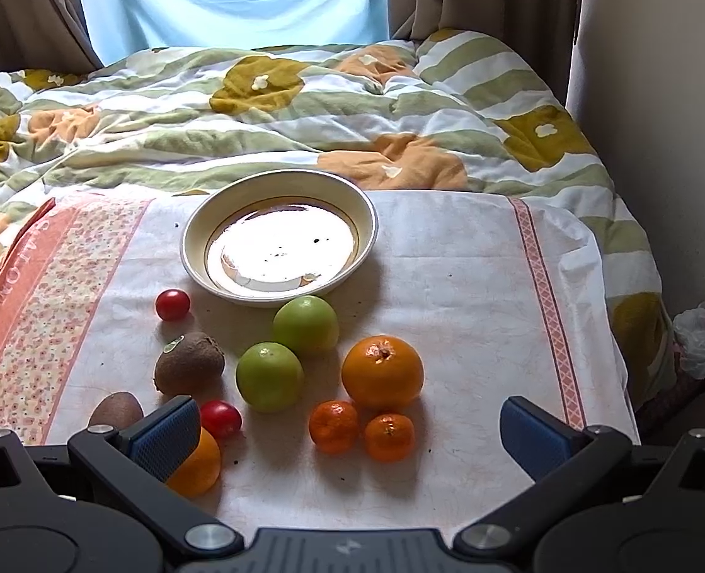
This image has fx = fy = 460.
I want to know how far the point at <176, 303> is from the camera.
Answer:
Around 42.3 cm.
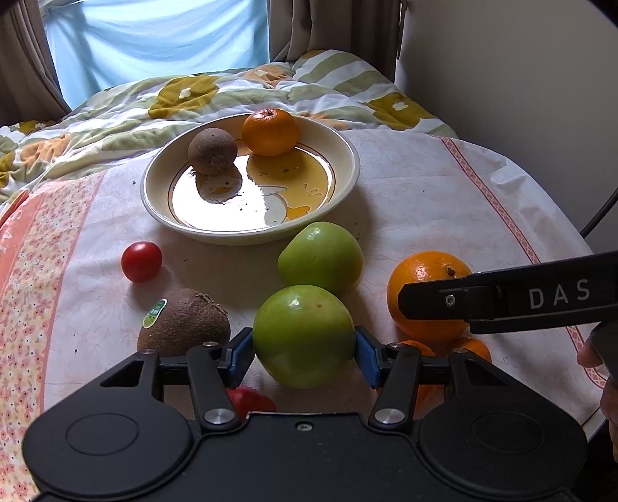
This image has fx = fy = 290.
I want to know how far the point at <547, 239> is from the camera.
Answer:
Around 22.8 cm.
